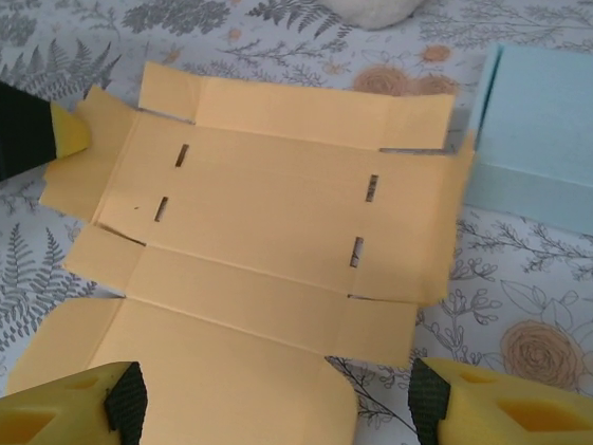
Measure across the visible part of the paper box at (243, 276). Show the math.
Physical size ~ 23.6 cm
Edge pixels: (73, 246), (415, 307)
Size in the image = sqrt((415 - 73)**2 + (307 - 246)**2) = 347 px
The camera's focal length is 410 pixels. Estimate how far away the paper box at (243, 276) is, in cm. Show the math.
Depth = focal length * physical size / size in the image = 410 * 23.6 / 347 = 27.9 cm
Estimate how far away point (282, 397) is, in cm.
23.3
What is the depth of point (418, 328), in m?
0.239
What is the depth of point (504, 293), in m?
0.240
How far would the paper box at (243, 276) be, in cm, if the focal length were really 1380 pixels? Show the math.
Depth = focal length * physical size / size in the image = 1380 * 23.6 / 347 = 93.9 cm
